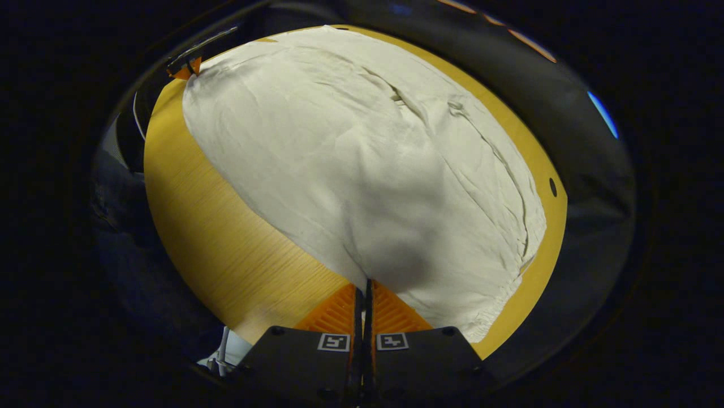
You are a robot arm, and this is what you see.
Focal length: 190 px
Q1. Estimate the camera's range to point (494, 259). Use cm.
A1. 16.8

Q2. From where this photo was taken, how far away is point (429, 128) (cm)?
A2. 17.9

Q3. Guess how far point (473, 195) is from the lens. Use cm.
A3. 17.6

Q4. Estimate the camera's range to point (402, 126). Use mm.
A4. 168

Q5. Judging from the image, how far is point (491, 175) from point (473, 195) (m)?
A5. 0.056

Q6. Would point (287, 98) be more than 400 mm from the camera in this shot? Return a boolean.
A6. false

